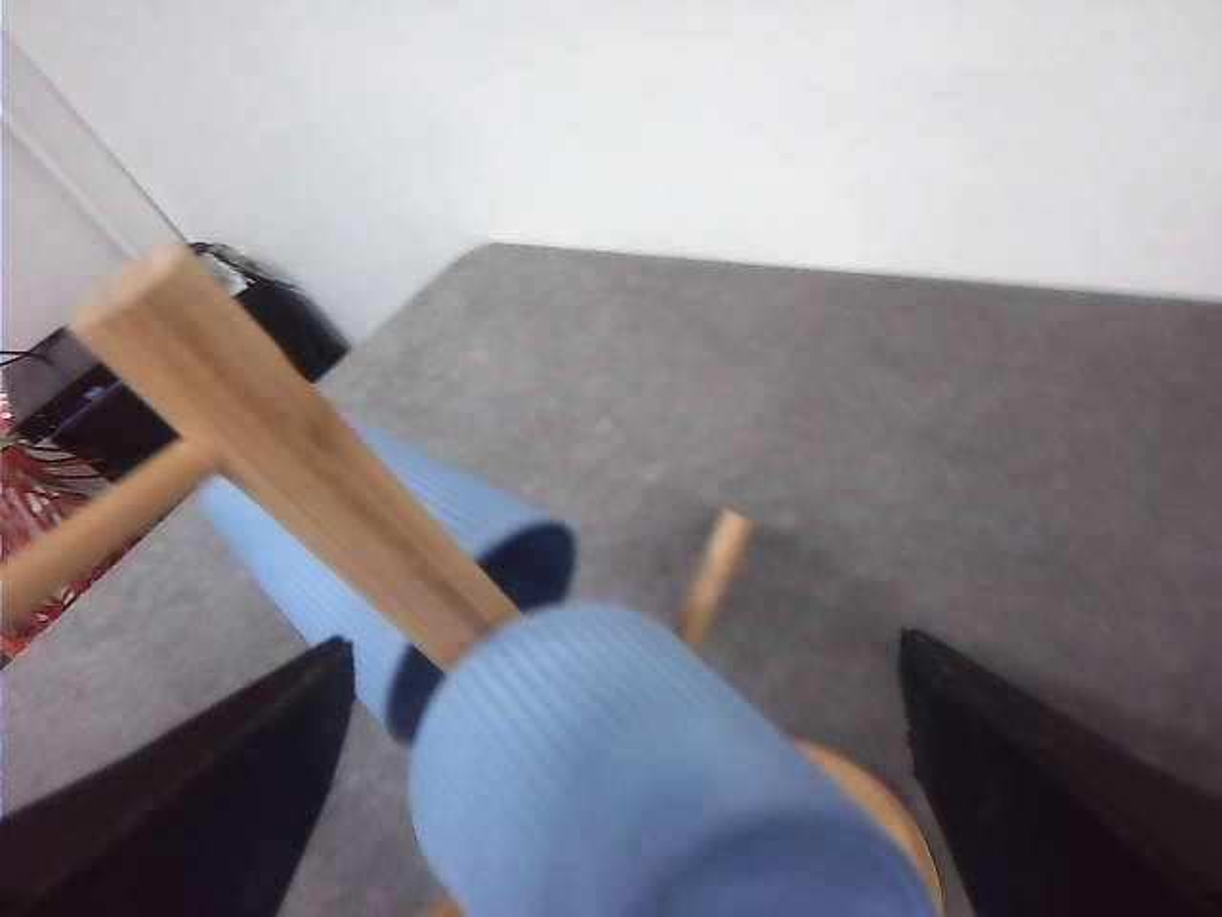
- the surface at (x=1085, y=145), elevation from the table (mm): 97
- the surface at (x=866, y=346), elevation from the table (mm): 0
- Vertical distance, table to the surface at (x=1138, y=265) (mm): 20
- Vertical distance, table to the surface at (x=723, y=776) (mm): 246
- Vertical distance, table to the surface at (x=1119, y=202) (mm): 61
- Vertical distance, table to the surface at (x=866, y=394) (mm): 0
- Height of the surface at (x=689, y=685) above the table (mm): 241
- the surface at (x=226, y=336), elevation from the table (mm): 323
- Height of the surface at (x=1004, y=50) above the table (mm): 154
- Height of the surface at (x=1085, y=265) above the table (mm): 18
